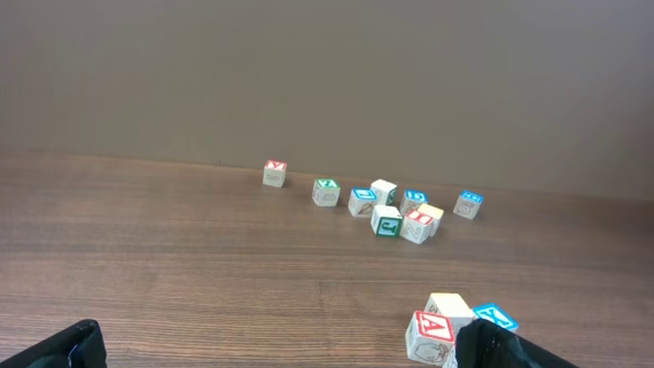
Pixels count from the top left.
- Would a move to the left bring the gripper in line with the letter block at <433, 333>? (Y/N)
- N
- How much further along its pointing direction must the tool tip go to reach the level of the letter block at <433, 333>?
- around 0.154 m
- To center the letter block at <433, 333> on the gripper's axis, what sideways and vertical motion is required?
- right 0.117 m, down 0.151 m
